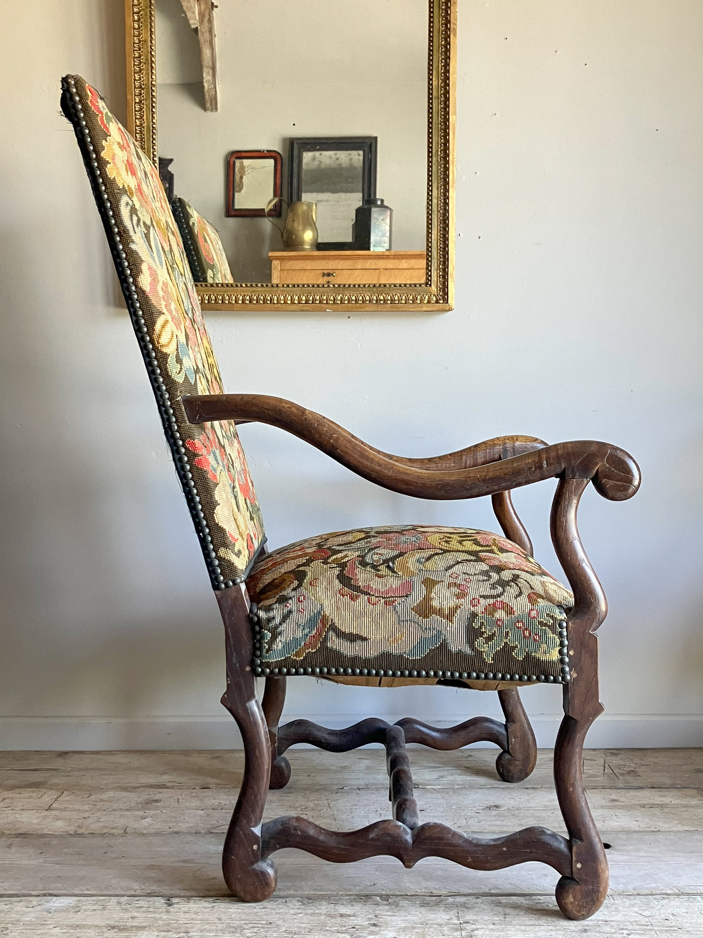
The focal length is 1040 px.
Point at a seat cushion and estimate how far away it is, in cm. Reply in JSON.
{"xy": [410, 608], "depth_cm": 159.8}
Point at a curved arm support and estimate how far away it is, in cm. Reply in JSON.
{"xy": [426, 481], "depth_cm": 159.1}
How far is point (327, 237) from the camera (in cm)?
222.4
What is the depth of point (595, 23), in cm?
222.3
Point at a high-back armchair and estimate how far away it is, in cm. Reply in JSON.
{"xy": [365, 577], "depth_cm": 163.3}
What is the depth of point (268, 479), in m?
2.31
